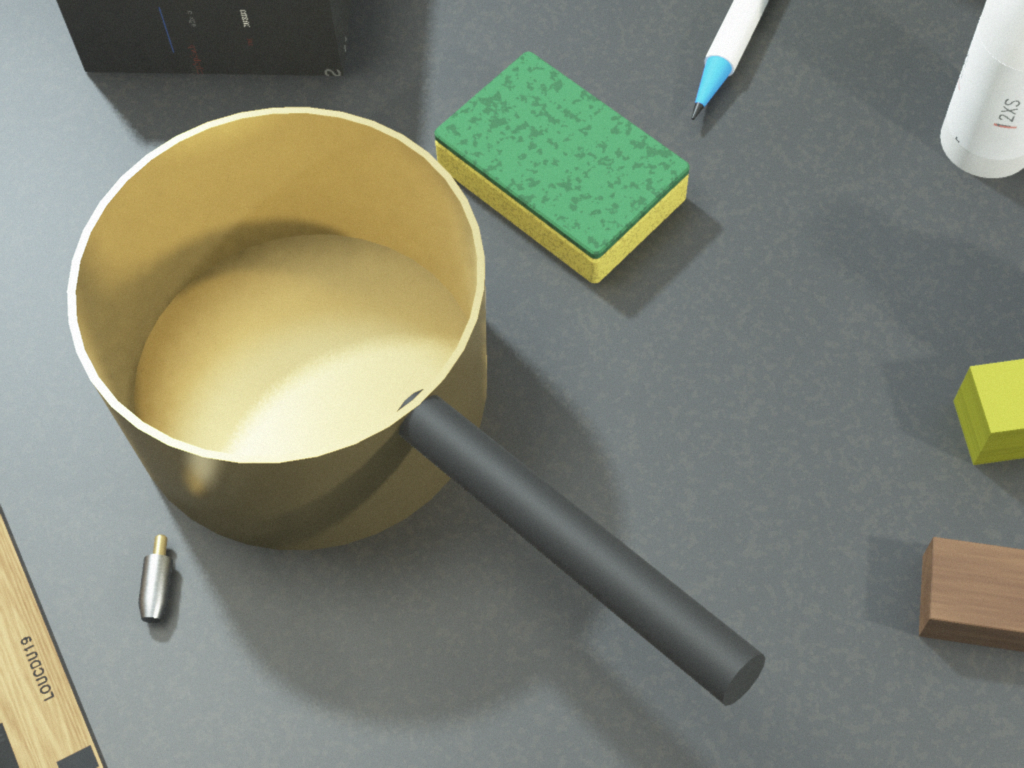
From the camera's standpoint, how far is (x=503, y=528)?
0.693 meters

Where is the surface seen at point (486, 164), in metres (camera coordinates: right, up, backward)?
(-0.012, 0.104, -0.750)

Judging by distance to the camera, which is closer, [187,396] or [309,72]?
[187,396]

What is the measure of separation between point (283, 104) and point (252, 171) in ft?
0.334

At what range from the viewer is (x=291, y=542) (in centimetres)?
68.2

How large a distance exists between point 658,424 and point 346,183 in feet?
0.589

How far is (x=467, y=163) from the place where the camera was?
756mm

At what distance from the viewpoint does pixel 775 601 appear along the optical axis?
2.212 feet

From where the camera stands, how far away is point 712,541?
688 millimetres

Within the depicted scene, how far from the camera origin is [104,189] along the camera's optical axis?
78.3 cm

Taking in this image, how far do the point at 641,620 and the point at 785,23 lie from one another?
1.291 ft

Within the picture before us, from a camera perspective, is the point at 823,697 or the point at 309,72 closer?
the point at 823,697

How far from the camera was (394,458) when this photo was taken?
63.8 centimetres

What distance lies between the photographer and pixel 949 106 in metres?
0.771

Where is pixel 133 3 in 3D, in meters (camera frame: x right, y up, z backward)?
(-0.184, 0.185, -0.769)

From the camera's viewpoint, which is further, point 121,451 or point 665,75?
point 665,75

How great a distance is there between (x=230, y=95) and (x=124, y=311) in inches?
6.18
